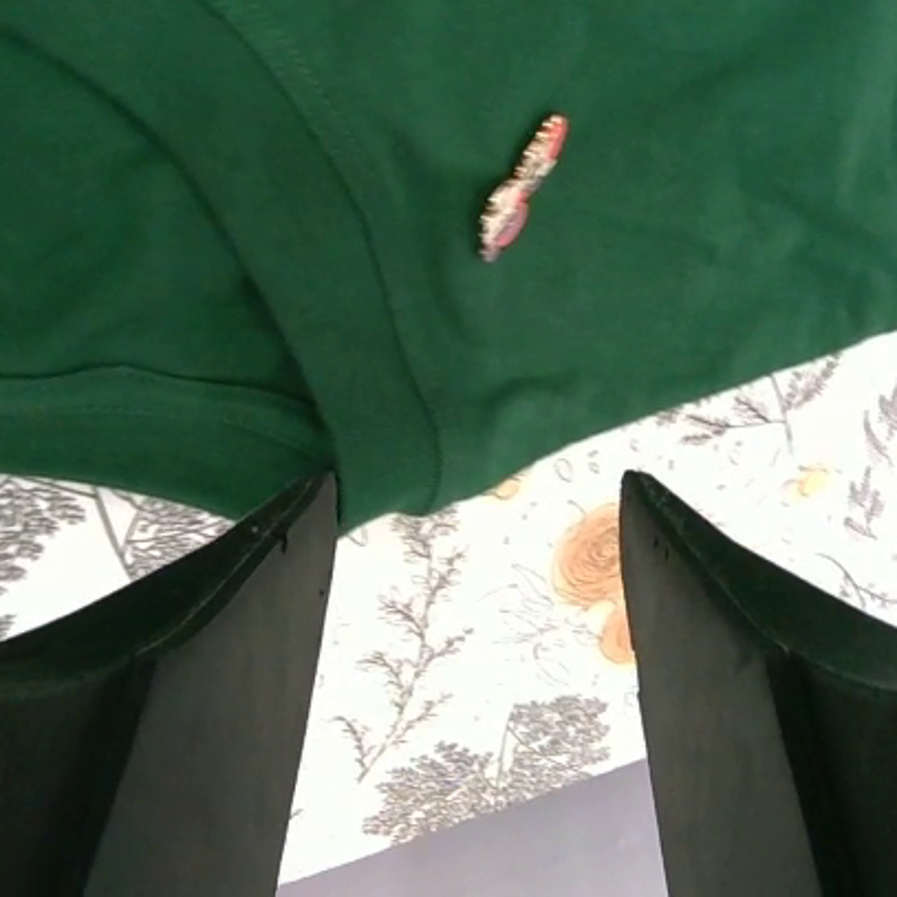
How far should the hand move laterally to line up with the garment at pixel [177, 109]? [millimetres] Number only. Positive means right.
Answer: -53
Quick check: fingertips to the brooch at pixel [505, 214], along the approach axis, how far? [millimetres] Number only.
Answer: 62
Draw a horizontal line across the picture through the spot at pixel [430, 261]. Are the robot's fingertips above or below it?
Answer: below
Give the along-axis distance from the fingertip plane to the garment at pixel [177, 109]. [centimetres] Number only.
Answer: 5.3
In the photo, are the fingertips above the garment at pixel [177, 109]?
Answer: no
